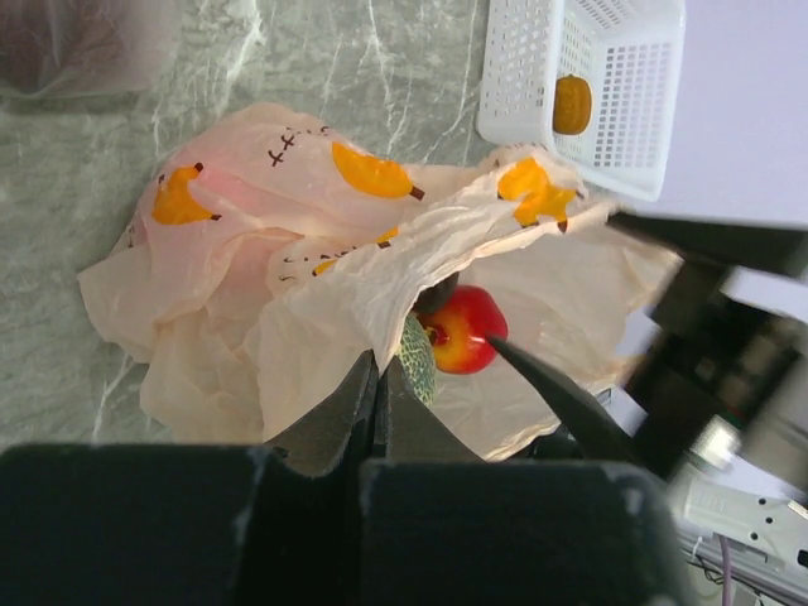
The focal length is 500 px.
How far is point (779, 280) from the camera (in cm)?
72.2
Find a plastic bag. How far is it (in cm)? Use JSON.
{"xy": [80, 47], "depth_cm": 19.6}
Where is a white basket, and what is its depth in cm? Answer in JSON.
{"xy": [621, 44], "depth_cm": 67.5}
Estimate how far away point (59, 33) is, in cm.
18.9
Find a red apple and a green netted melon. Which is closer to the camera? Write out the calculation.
Red apple: at (470, 316), depth ≈ 38.1 cm
Green netted melon: at (417, 356), depth ≈ 32.9 cm
Compare the depths: 32.9 < 38.1
Answer: green netted melon
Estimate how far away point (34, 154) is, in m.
0.256
